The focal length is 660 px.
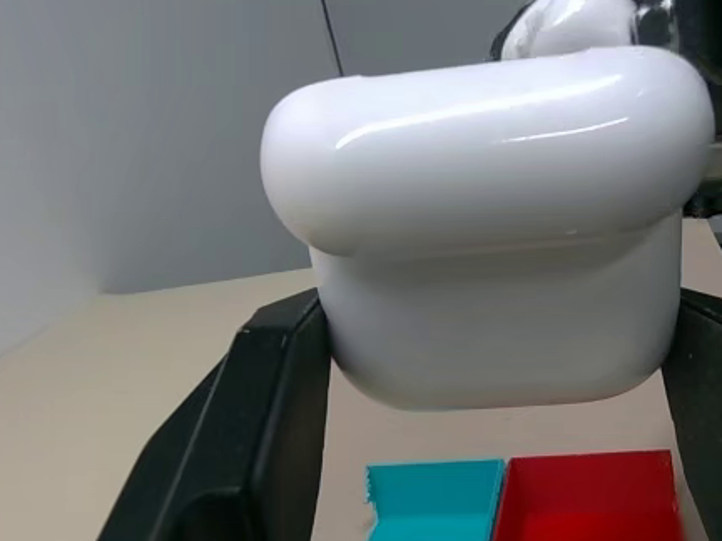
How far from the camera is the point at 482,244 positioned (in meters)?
0.074

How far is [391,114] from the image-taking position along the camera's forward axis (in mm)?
71

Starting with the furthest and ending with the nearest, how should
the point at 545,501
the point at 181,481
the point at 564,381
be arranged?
the point at 545,501
the point at 564,381
the point at 181,481

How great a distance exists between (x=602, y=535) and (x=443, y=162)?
25.6 centimetres

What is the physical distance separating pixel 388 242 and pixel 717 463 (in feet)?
0.152

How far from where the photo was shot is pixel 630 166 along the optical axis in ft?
0.214

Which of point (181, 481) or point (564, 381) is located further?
point (564, 381)

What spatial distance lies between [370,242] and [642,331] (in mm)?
38

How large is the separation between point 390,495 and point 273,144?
0.892ft

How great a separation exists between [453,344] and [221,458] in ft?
0.121

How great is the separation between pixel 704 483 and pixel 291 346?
0.053 metres

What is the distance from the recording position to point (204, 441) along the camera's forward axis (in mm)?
66

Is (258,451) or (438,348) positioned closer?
(258,451)

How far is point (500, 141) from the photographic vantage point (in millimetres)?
68

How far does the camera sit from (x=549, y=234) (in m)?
0.072

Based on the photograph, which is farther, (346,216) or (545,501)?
(545,501)

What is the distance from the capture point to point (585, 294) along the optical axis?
0.082m

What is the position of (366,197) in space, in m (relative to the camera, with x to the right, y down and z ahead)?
(0.001, -0.008, 0.071)

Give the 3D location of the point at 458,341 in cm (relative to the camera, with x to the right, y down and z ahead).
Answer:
(1.3, 1.0, 8.9)

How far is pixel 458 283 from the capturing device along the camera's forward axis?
0.084 m

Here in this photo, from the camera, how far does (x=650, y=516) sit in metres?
0.272

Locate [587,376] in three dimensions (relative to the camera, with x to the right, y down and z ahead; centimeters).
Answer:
(3.0, 1.4, 8.6)

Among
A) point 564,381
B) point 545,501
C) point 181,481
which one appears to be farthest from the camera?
point 545,501
